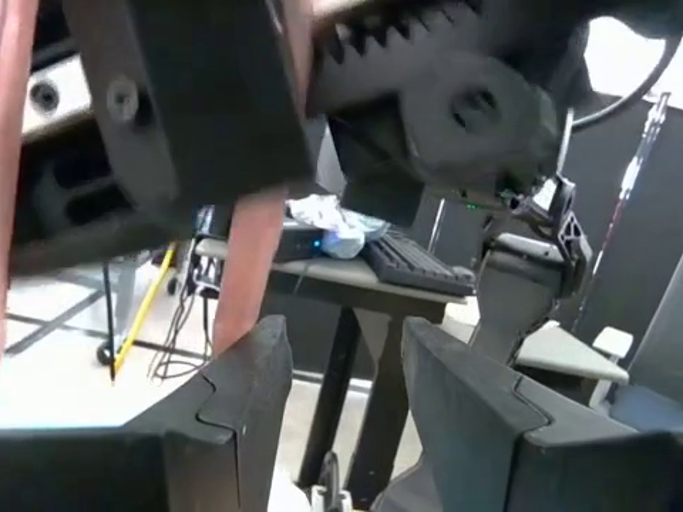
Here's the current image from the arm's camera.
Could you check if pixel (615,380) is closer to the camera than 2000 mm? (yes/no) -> Yes.
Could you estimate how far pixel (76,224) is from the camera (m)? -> ~0.085 m.
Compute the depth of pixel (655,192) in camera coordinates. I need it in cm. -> ~218.5 cm.
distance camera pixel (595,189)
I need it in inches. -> ~87.9 in.
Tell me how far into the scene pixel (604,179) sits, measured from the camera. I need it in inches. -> ~87.6 in.
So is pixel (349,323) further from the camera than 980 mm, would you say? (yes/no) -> Yes.
